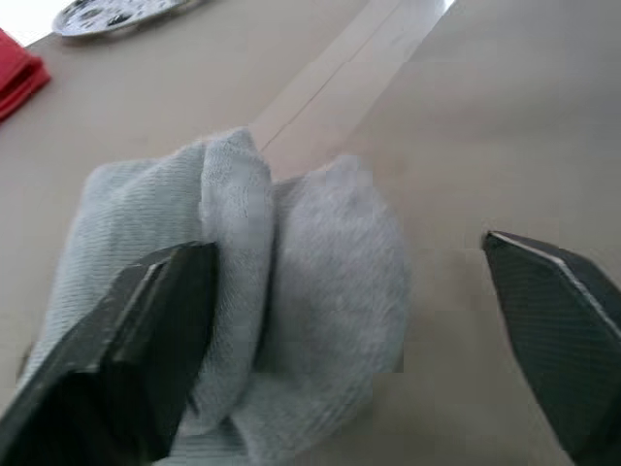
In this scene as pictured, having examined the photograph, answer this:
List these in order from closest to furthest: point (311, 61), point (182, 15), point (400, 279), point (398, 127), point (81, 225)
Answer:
point (400, 279), point (81, 225), point (398, 127), point (311, 61), point (182, 15)

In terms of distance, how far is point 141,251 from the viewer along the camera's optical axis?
0.333 feet

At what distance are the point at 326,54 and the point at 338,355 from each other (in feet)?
0.729

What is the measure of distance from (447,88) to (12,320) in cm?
22.8

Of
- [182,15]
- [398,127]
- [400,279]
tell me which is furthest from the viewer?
[182,15]

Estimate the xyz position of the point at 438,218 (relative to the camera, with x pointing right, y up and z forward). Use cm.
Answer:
(4.4, 0.4, 13.5)

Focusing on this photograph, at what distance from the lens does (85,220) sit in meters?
0.107

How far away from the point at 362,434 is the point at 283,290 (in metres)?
0.037

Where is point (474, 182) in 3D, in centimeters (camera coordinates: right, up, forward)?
(6.1, 1.8, 14.3)

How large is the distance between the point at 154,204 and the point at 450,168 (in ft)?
0.359

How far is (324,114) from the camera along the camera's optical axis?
20.5 centimetres

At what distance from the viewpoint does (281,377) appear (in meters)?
0.086

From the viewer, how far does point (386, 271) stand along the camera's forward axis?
0.081 metres

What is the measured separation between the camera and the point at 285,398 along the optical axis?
8.3 cm

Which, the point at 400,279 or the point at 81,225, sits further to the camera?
the point at 81,225

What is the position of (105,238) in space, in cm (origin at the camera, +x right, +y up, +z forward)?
(-5.5, -0.2, 10.1)

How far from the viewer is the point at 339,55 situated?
0.244 m

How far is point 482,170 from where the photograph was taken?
145mm

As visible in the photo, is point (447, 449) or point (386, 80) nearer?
point (447, 449)

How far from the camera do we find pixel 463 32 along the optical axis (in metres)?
0.218

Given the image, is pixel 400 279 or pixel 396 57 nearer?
pixel 400 279

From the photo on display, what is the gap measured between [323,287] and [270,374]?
0.93 inches
